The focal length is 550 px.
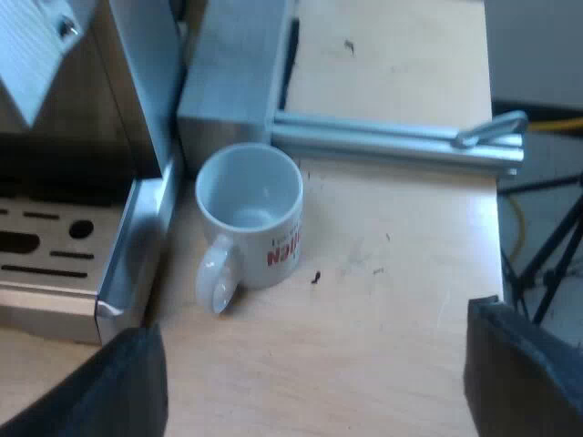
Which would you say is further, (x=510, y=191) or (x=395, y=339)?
(x=510, y=191)

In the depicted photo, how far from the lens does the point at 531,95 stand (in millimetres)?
1538

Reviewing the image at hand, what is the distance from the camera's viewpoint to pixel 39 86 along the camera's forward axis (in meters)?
0.271

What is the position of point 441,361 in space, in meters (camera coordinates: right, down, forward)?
(0.114, 0.108, 0.451)

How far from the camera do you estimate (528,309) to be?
129.5 cm

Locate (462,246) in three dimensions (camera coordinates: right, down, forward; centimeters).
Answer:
(14.8, 1.7, 50.8)

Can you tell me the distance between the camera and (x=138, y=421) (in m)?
0.097

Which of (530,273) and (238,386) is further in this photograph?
(530,273)

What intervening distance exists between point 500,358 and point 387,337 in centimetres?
37.4

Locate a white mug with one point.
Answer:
(250,223)

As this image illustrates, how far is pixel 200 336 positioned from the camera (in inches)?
17.95

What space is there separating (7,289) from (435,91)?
17.89 inches

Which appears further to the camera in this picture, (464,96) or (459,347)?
(464,96)

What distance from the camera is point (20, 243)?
43.8 centimetres

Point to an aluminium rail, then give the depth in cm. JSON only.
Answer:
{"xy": [392, 141], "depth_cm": 52.9}

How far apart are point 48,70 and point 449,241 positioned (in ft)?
1.184

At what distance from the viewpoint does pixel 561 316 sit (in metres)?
1.321

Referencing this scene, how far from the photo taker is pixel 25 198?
45.3cm

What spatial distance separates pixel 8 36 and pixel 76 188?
0.230 meters
